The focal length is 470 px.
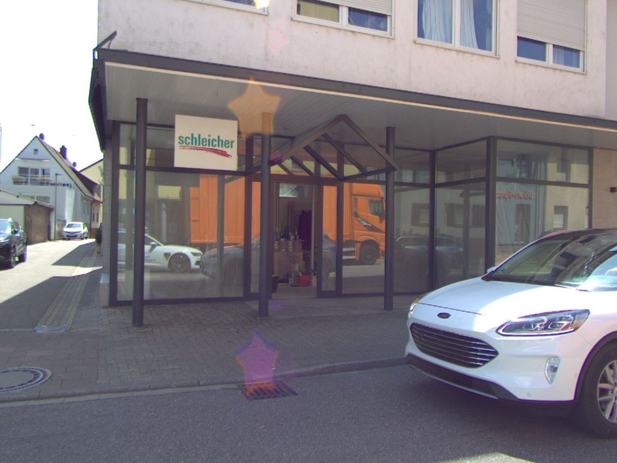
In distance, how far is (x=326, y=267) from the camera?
10.0 m

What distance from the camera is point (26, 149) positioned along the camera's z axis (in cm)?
4382

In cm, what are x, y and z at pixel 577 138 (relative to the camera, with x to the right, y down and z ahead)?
(569, -190, 1034)

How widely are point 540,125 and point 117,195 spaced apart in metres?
7.86

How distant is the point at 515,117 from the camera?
827 centimetres

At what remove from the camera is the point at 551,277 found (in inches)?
195

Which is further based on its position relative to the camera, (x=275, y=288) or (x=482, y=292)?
(x=275, y=288)

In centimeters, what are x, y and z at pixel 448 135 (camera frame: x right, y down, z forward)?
(285, -191, 981)

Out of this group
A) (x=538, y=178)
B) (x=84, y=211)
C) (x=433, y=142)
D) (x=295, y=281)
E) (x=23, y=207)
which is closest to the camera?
(x=538, y=178)

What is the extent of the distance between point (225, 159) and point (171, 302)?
283cm

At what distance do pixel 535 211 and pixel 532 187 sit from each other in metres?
1.91

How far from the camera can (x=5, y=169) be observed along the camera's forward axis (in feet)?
142

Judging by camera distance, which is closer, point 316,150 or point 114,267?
point 114,267

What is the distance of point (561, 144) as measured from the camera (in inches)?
411

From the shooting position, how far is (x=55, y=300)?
8.58 m

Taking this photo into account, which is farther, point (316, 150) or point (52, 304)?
point (316, 150)

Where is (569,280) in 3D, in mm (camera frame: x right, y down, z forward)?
(2427, 440, 4559)

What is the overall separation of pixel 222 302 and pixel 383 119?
4324 mm

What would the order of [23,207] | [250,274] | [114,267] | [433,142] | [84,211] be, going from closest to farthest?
[114,267], [250,274], [433,142], [23,207], [84,211]

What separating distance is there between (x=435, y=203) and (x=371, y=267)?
220 cm

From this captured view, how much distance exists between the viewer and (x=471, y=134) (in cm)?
966

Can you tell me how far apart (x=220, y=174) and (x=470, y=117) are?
15.2 feet

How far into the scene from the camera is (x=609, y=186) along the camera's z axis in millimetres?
10969
